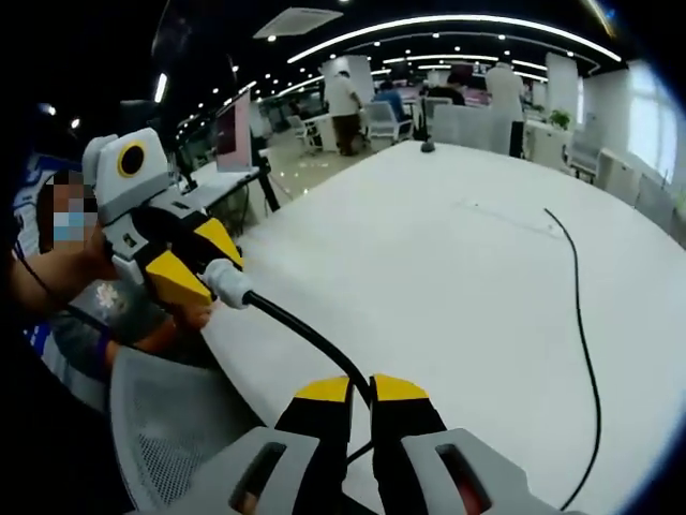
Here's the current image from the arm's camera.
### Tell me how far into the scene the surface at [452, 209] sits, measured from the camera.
0.482 meters

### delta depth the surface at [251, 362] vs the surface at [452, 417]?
0.100 meters

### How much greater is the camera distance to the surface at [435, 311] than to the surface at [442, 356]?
0.051 meters

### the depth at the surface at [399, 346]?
0.275 meters

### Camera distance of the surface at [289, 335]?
0.317 meters

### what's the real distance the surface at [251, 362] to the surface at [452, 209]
0.509 meters

